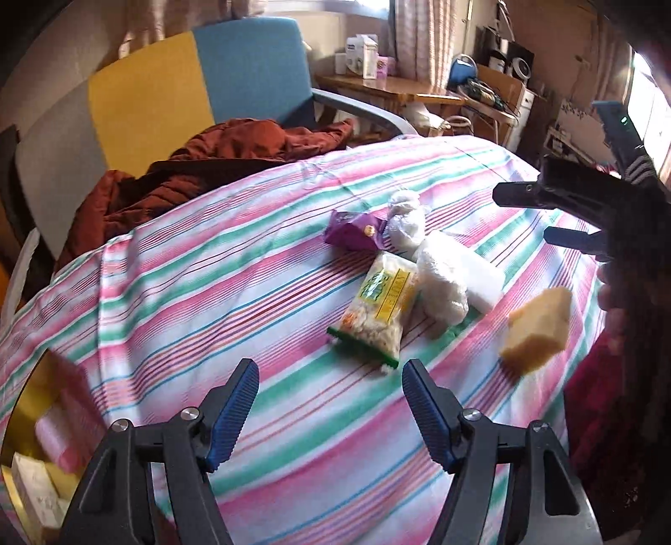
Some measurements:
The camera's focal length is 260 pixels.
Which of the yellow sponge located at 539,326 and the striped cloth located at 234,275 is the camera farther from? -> striped cloth
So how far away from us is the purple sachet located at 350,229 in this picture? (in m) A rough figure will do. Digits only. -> 0.25
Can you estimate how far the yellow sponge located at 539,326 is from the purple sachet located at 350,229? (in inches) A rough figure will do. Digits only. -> 8
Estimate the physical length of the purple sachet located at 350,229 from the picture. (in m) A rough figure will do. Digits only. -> 0.06
